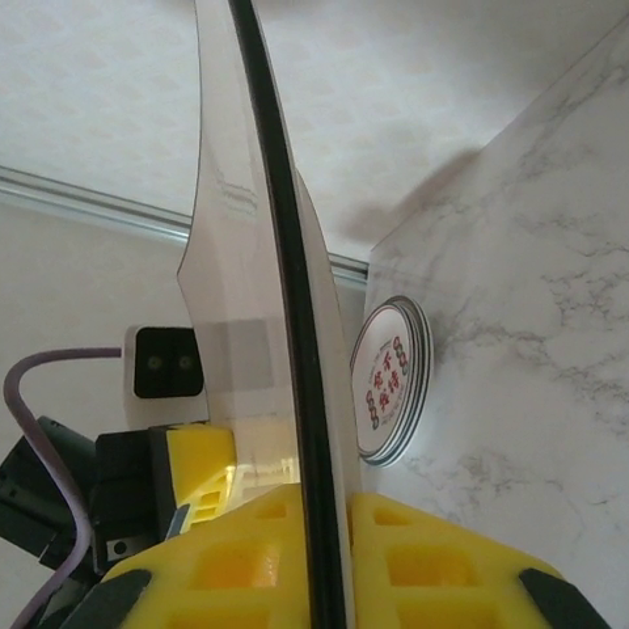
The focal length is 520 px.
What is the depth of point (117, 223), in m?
0.770
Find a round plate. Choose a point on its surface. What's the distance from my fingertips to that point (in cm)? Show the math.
Where the fingertips would meet: pixel (337, 517), depth ≈ 9.3 cm
Round plate: pixel (389, 380), depth ≈ 59.1 cm
Ahead = object depth - fingertip depth = 59.1 - 9.3 = 49.8 cm
Right of the fingertips ≈ 6.3 cm
Down from the fingertips ≈ 3.5 cm
Total distance = √(ahead² + right² + down²) = √(49.8² + 6.3² + 3.5²) = 50.3 cm
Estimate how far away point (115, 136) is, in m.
0.608
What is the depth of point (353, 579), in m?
0.062
